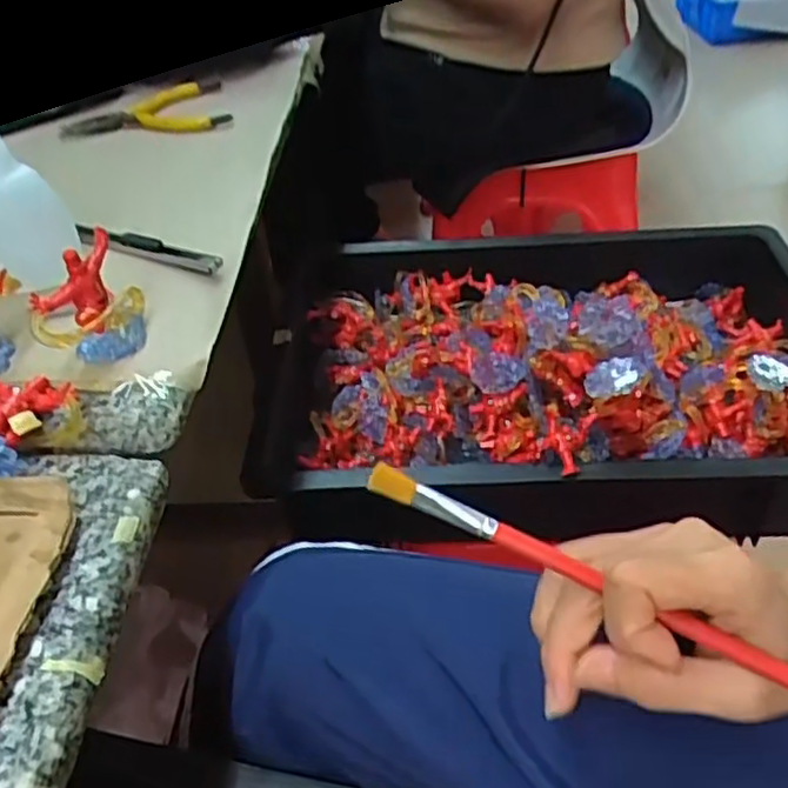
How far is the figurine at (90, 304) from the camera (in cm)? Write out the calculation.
Edges: (96, 228), (96, 365)
Actual size: about 6.4 cm
Size in pixels = 365 - 228 = 137 px
Focal length: about 770 px
Distance = focal length * actual size / size in pixels = 770 * 6.4 / 137 = 36.0 cm
